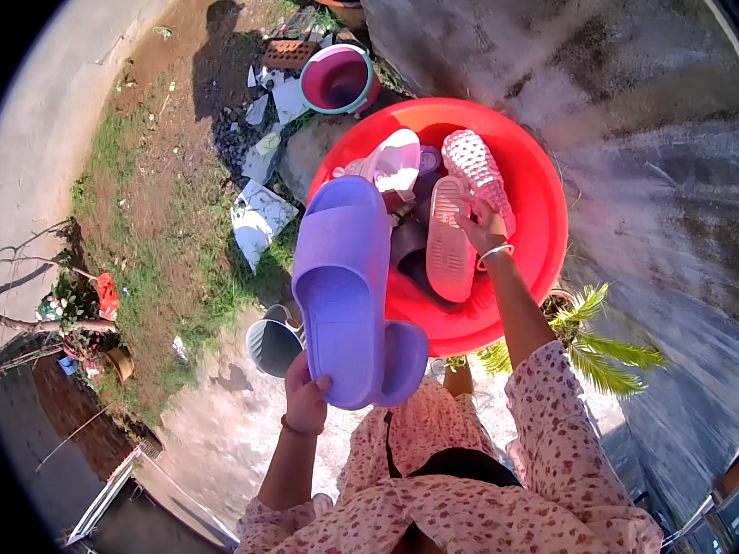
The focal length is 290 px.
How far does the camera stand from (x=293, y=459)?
321 millimetres

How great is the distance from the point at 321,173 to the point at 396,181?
0.167 metres

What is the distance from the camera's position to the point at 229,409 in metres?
1.644

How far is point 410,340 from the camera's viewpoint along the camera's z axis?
1.048ft

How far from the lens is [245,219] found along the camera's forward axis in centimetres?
121.3

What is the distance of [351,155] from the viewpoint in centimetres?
56.9

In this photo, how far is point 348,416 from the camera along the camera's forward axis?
4.836 ft

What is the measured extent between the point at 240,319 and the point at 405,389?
4.242 ft

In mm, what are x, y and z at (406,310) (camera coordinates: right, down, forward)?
(88, 79, 674)

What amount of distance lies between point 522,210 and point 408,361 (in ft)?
1.508

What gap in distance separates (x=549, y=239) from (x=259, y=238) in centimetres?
112.9

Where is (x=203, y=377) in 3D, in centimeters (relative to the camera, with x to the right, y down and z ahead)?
(-112.9, 66.0, 158.7)

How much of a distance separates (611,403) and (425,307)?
1.715 metres

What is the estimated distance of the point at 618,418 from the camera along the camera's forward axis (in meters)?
1.213

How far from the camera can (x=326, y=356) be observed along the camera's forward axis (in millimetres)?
321

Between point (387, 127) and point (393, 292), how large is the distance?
39.3cm

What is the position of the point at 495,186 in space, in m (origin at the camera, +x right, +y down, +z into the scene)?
(0.278, -0.205, 0.572)

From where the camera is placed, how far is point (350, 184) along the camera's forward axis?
32.5 centimetres
